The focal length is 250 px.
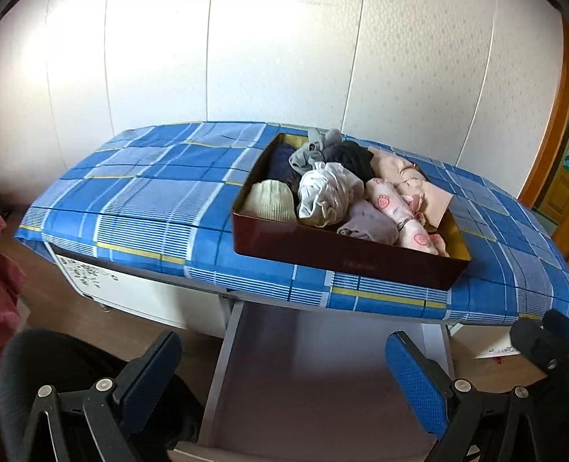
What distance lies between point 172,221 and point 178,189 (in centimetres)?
7.9

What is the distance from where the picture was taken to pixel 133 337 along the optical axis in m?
0.554

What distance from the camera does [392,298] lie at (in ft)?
0.858

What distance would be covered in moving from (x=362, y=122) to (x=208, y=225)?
0.541 meters

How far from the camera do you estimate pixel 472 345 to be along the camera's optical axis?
410 millimetres

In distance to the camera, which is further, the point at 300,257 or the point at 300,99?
the point at 300,99

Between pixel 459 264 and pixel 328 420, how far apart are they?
344mm

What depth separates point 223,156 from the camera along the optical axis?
451 mm

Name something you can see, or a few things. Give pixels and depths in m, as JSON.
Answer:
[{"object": "crumpled white cloth", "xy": [328, 193], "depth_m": 0.266}, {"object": "dark brown tray", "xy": [344, 257], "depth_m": 0.244}, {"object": "blue plaid cloth", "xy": [145, 197], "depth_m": 0.328}, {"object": "pink strawberry-print roll", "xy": [400, 217], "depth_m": 0.279}, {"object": "pale pulled-out shelf", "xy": [305, 380], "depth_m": 0.396}, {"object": "lilac roll", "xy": [368, 223], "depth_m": 0.257}]

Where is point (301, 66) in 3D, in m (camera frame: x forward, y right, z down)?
(0.542, 0.044, -0.437)

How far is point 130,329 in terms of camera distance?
22.55 inches

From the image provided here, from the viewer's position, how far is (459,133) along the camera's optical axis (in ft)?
1.860

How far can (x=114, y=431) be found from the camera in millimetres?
35

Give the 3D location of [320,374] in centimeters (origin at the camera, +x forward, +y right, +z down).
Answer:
(40.9, 7.0, 27.2)

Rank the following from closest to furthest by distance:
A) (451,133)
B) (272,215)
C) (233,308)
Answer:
1. (272,215)
2. (233,308)
3. (451,133)

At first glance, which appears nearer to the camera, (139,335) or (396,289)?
(396,289)

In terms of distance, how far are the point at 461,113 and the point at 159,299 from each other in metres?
0.923

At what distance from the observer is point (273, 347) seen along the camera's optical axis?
1.459ft
